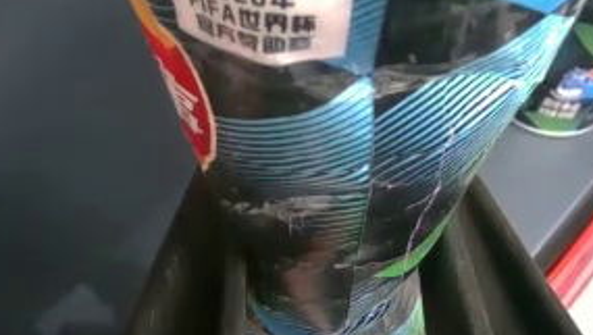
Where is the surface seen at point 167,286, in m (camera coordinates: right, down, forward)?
(-0.017, 0.015, 0.087)

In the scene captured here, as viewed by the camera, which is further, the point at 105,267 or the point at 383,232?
the point at 105,267

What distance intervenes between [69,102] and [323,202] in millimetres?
274

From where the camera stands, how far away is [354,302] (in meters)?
0.096

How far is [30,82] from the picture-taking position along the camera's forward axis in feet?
1.075

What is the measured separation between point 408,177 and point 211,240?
0.112ft

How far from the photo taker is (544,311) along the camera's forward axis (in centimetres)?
8.5

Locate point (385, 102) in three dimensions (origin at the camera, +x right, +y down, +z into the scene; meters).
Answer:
(0.008, -0.006, 0.062)

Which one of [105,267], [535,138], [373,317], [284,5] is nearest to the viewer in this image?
[284,5]

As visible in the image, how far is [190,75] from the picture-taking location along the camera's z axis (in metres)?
0.066

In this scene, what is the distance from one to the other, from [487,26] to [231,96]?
24 millimetres

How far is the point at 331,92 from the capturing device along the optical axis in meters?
0.061

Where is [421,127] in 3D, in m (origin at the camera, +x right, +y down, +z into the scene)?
(0.012, -0.004, 0.066)

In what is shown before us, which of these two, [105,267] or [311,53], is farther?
[105,267]

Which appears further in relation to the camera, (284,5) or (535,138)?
(535,138)

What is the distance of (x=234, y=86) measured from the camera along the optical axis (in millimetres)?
63

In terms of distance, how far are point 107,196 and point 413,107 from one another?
10.02 inches

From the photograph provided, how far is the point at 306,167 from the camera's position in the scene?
0.229 ft

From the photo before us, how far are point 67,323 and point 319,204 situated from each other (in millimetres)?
223

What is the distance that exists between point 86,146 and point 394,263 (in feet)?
0.817

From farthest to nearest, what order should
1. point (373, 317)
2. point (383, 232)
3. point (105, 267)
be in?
point (105, 267) > point (373, 317) > point (383, 232)

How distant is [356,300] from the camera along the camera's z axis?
0.096 metres

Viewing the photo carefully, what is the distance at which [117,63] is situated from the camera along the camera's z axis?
0.337 metres
